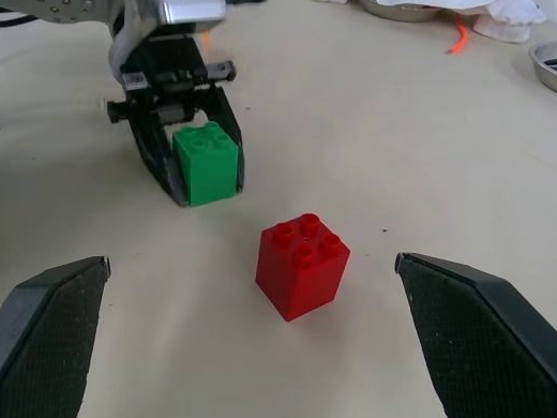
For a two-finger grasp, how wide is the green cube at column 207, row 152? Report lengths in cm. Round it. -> 3 cm
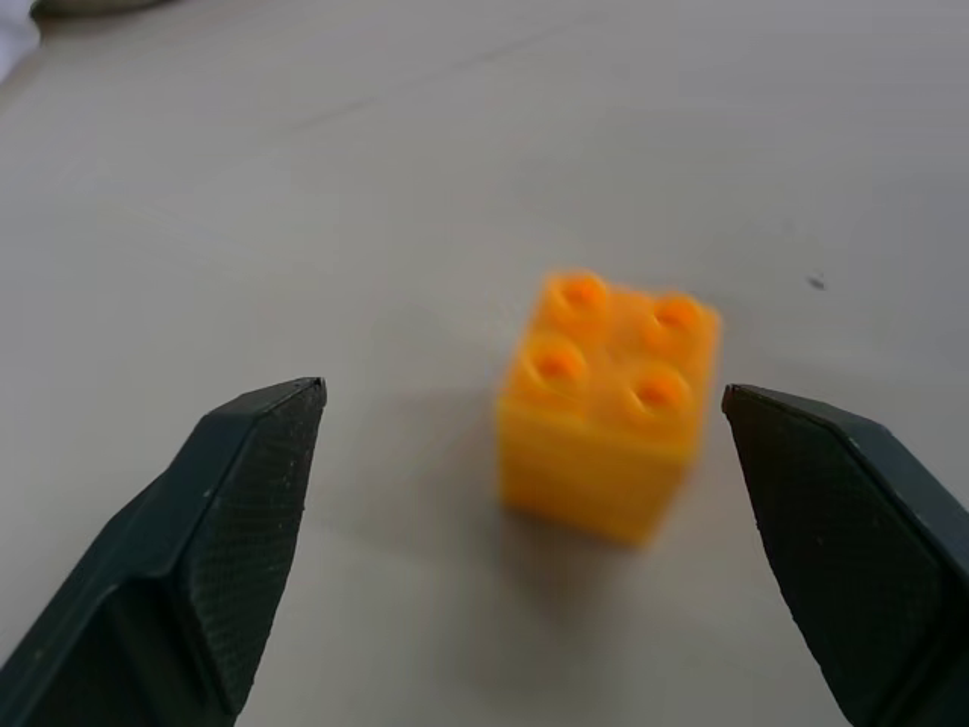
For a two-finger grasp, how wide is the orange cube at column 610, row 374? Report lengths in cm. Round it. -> 3 cm
